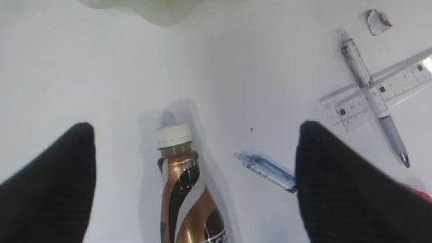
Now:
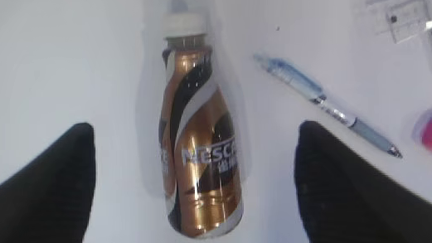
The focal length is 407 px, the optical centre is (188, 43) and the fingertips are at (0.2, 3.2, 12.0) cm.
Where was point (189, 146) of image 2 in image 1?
out of view
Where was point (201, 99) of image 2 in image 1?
[192, 199]
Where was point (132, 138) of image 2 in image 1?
out of view
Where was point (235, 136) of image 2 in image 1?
[226, 230]
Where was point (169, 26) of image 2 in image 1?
[161, 137]
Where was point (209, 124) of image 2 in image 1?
[201, 221]
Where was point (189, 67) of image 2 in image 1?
[180, 172]
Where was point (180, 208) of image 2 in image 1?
out of view
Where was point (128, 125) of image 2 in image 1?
[133, 231]
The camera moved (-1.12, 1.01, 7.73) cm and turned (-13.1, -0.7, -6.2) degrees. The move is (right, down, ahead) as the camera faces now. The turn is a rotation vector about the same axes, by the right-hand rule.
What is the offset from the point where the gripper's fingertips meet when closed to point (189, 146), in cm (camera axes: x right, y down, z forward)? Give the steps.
Same point in image 1: out of view, so can't triangulate
Depth ≈ 28.1 cm
Right of the camera = (x − centre x) × depth / focal length = (189 − 188) × 28.1 / 407 = 0.1 cm
Down from the camera = (y − centre y) × depth / focal length = (146 − 43) × 28.1 / 407 = 7.1 cm
Offset = (right, down, depth) − fingertips = (0.1, 7.1, 28.1) − (0.2, 3.2, 12.0) = (-0.1, 3.9, 16.1) cm
If I closed now, would that point be between the fingertips? no
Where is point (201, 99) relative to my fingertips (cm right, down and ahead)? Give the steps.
Same point in image 1: (192, 199)
Lens distortion: small
With the camera's turn undone = (192, 199) rotated by (13.1, 0.7, 6.2) degrees = (186, 99)
Disparity in x = 186 − 201 = -15 px
Pixels from centre = 186 − 188 = -2 px
Depth = (focal length × move right − pixels from centre × move ahead) / disparity = (407 × (-1.12) − (-2) × 7.73) / (-15) = (-455.84 − (-15.46)) / (-15) = -440.38 / (-15) = 29.4 cm
Right of the camera = (x − centre x) × depth / focal length = (201 − 188) × 29.4 / 407 = 0.9 cm
Down from the camera = (y − centre y) × depth / focal length = (99 − 43) × 29.4 / 407 = 4.0 cm
Offset = (right, down, depth) − fingertips = (0.9, 4.0, 29.4) − (0.2, 3.2, 12.0) = (0.7, 0.8, 17.4) cm
If I closed now, would that point be between the fingertips? no
